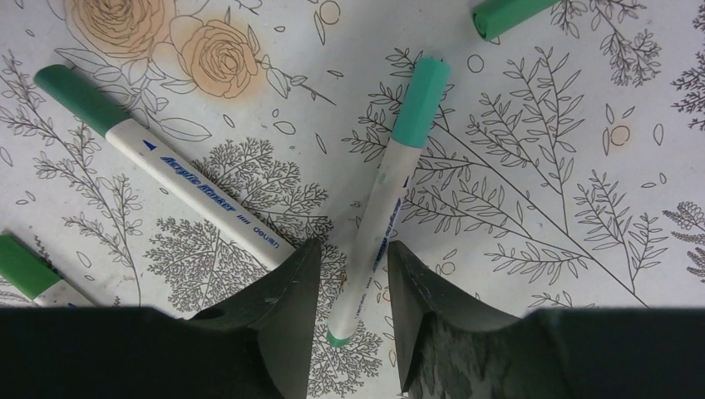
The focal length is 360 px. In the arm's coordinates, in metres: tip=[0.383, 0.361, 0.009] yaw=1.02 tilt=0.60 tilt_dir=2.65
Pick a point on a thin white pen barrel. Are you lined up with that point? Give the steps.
Thin white pen barrel: at (153, 155)
Going straight down, the gripper lands at: (354, 247)
Offset right in the image ≈ -0.076 m
Offset up in the image ≈ 0.039 m
Image right, in the arm's axes = (cos(yaw), sin(yaw)) = (cos(1.02), sin(1.02)) = (0.523, 0.852)
Image up, in the arm's axes = (-sin(yaw), cos(yaw)) = (-0.852, 0.523)
Move = offset right * image right + offset up * image up = -0.076 * (0.523, 0.852) + 0.039 * (-0.852, 0.523) = (-0.073, -0.044) m
Goal = tip + move = (0.383, 0.361) + (-0.073, -0.044) = (0.310, 0.317) m
Length of the move = sqrt((-0.073)^2 + (-0.044)^2) = 0.085 m
Lined up (within 0.02 m)? 0.085 >= 0.02, so no
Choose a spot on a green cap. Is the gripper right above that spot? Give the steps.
Green cap: at (71, 91)
Going straight down, the gripper lands at: (354, 247)
Offset right in the image ≈ -0.103 m
Offset up in the image ≈ 0.063 m
Image right, in the arm's axes = (cos(yaw), sin(yaw)) = (cos(1.02), sin(1.02)) = (0.523, 0.852)
Image up, in the arm's axes = (-sin(yaw), cos(yaw)) = (-0.852, 0.523)
Move = offset right * image right + offset up * image up = -0.103 * (0.523, 0.852) + 0.063 * (-0.852, 0.523) = (-0.108, -0.055) m
Goal = tip + move = (0.383, 0.361) + (-0.108, -0.055) = (0.275, 0.306) m
Length of the move = sqrt((-0.108)^2 + (-0.055)^2) = 0.121 m
Lined up (within 0.02 m)? 0.121 >= 0.02, so no
